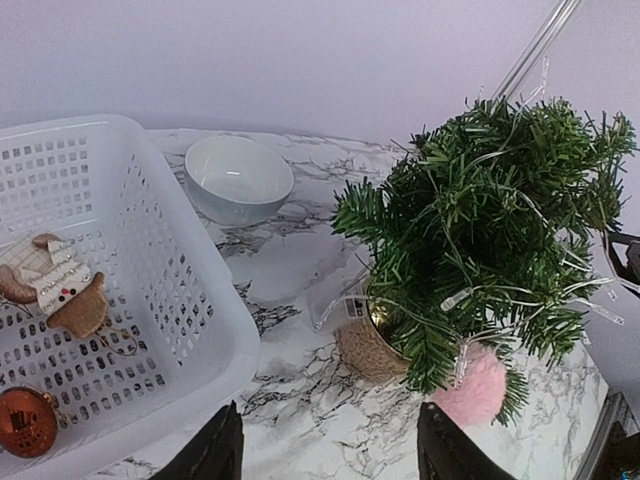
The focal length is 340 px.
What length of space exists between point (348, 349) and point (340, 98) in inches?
17.31

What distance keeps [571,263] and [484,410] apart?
108 millimetres

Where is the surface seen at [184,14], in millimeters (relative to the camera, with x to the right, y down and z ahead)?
(-180, -295, 333)

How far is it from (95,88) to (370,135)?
51.5cm

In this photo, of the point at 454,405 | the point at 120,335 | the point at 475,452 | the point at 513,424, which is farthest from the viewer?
the point at 513,424

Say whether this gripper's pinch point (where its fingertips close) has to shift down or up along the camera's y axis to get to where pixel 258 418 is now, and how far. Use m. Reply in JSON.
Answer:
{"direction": "down", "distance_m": 0.085}

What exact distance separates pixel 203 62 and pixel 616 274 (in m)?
0.596

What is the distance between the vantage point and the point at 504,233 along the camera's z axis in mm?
167

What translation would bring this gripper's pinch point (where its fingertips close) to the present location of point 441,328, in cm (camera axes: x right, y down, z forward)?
(6.7, -0.5, 9.4)

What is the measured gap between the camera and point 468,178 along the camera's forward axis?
0.173 meters

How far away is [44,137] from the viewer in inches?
8.12

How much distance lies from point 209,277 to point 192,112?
366 mm

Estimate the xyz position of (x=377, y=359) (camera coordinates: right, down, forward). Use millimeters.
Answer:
(43, 95, 272)

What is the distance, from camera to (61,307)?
0.206 meters

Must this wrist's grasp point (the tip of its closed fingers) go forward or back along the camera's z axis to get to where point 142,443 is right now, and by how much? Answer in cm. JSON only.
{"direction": "forward", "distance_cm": 2.7}

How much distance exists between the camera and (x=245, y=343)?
0.573 feet

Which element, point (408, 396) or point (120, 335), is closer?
point (120, 335)

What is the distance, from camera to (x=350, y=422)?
10.77 inches

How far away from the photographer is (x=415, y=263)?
0.194 metres

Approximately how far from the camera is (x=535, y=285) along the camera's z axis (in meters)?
0.153

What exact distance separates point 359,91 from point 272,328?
1.482 ft

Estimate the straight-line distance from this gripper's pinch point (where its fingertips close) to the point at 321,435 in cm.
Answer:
19.4

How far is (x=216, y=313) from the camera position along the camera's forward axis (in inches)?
7.39

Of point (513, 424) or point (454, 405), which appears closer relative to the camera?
point (454, 405)

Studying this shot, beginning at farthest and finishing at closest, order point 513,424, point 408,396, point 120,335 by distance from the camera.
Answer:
point 513,424 → point 408,396 → point 120,335

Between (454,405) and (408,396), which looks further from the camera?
(408,396)

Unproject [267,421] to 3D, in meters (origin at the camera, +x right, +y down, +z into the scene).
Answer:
(-0.048, 0.141, 0.246)
